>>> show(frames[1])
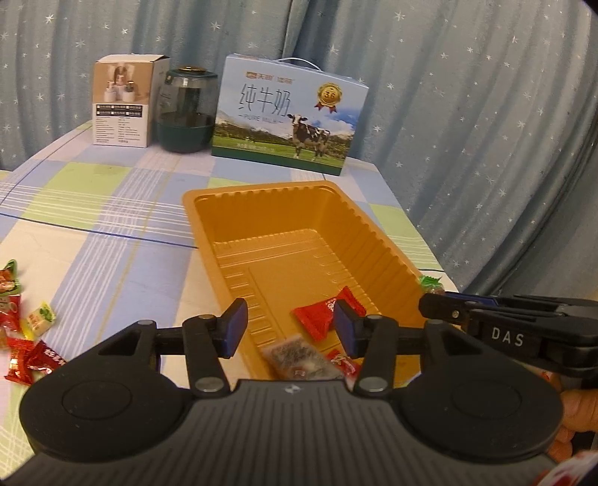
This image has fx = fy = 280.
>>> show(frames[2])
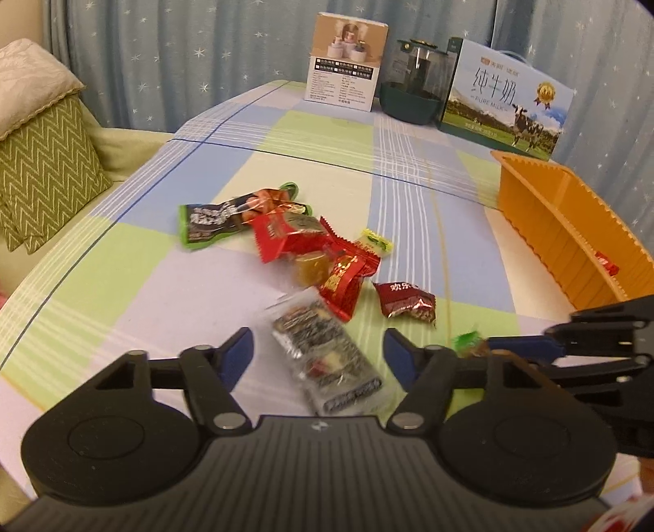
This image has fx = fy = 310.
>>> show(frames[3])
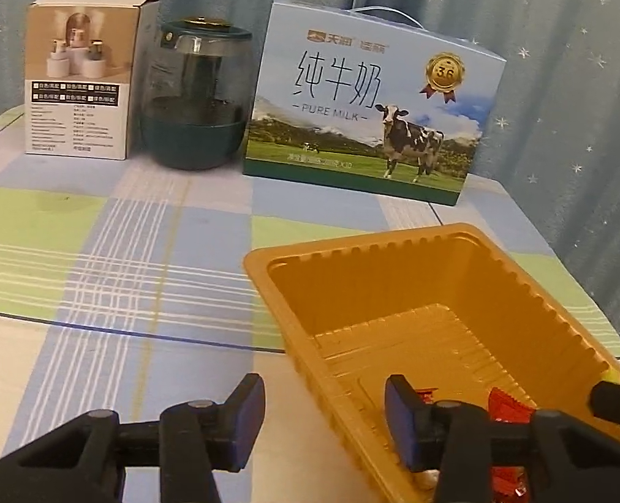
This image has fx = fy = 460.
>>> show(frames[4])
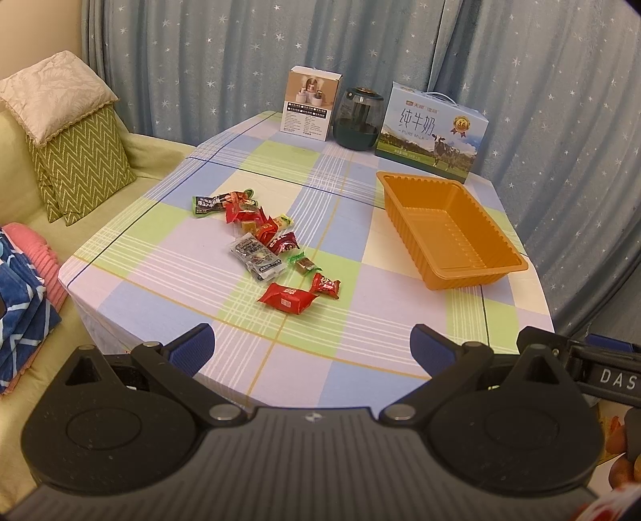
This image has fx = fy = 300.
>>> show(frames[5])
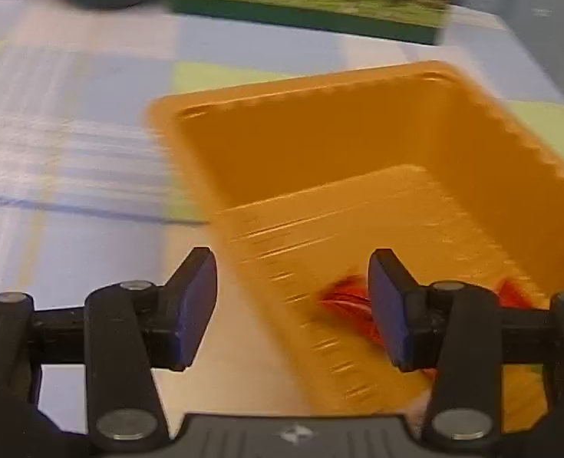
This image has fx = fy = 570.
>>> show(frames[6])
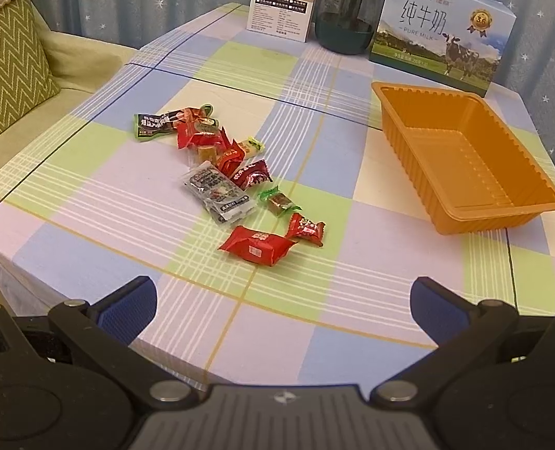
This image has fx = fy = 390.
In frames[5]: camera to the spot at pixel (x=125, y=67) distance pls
41.9 cm
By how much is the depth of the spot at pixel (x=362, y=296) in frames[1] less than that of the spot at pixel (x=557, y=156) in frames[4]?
43.2 cm
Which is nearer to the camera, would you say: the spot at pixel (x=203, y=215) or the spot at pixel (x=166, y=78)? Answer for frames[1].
The spot at pixel (x=203, y=215)
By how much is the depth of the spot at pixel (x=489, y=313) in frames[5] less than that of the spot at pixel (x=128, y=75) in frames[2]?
64.9 cm
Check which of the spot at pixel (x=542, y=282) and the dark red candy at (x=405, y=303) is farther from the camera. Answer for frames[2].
The spot at pixel (x=542, y=282)
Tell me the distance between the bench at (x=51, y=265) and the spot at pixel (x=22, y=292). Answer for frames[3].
3.8 cm
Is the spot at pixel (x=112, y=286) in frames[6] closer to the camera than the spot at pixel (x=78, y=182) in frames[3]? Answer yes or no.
Yes
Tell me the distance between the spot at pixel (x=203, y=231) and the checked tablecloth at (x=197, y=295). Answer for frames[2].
5.4 cm
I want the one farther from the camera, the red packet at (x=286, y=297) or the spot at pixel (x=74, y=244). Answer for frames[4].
The spot at pixel (x=74, y=244)
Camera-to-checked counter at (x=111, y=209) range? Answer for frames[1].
34.0 cm
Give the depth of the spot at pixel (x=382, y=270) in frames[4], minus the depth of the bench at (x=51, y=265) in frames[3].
12.4 cm
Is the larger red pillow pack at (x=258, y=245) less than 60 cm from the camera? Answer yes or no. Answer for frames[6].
Yes
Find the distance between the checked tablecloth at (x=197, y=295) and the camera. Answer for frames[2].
19.9 cm
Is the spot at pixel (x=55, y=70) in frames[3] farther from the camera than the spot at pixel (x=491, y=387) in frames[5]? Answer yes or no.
Yes
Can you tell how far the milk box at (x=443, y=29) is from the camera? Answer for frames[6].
66.0 cm
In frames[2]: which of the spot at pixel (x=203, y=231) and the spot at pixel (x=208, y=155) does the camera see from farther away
The spot at pixel (x=208, y=155)
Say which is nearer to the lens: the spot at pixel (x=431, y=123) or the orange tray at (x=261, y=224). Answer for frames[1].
The orange tray at (x=261, y=224)
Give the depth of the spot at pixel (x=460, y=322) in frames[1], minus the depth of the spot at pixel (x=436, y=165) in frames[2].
-25.0 cm
